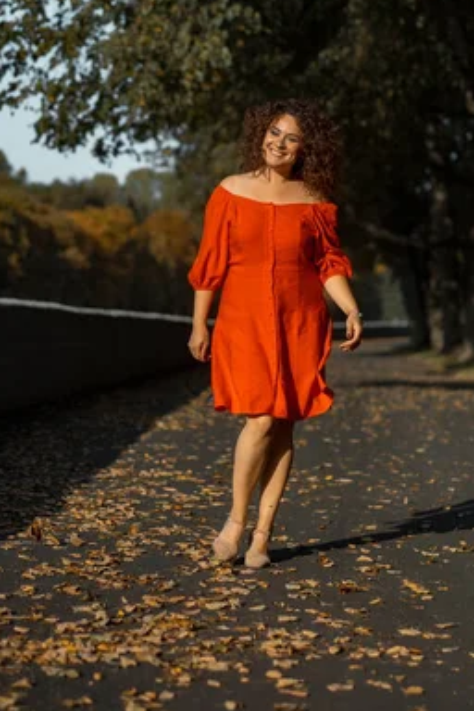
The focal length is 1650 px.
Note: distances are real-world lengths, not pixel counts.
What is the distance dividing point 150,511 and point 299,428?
8.38 m

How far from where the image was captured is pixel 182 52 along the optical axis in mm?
20965

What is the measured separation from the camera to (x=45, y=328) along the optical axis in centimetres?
1989

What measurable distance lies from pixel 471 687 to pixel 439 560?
9.26ft

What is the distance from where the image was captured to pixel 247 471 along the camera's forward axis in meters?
8.12

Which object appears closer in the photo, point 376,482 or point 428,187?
point 376,482

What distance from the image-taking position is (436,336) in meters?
53.4

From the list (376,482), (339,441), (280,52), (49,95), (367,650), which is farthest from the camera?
(280,52)

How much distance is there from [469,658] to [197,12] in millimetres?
16267

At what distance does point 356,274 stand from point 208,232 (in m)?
60.9

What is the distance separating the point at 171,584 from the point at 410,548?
183 cm

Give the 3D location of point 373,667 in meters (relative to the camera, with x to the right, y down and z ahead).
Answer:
(0.49, 1.12, 5.94)

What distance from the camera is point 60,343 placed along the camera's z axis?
69.5ft

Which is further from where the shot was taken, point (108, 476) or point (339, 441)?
point (339, 441)

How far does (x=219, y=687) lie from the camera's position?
557cm

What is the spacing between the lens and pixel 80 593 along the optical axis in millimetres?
7252

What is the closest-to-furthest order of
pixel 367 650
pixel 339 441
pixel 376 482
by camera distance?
pixel 367 650, pixel 376 482, pixel 339 441

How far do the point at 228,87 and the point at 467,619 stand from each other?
21620 millimetres

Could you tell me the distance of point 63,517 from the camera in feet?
32.6

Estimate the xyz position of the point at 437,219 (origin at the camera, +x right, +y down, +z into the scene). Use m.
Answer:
(5.27, -3.57, 43.15)

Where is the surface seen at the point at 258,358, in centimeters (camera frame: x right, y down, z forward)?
(10, 1, 802)

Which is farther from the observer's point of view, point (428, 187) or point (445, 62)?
point (428, 187)

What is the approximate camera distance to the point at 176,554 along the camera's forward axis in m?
8.48
